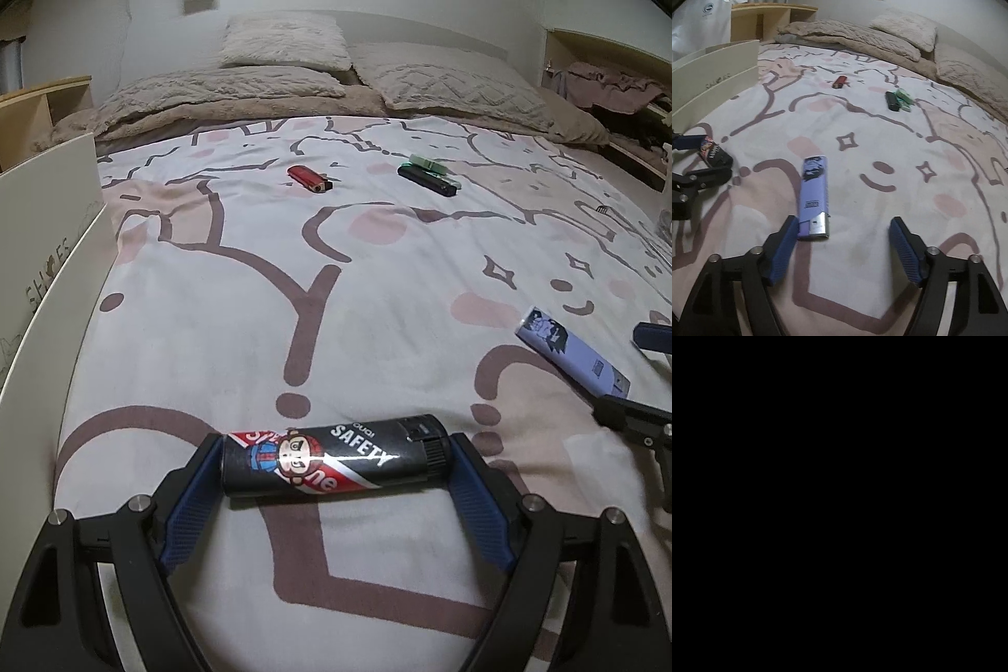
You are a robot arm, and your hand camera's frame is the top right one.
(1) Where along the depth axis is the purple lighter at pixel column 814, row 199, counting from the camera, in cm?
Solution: 12.1 cm.
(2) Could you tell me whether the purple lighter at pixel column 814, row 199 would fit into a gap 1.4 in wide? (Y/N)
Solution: Y.
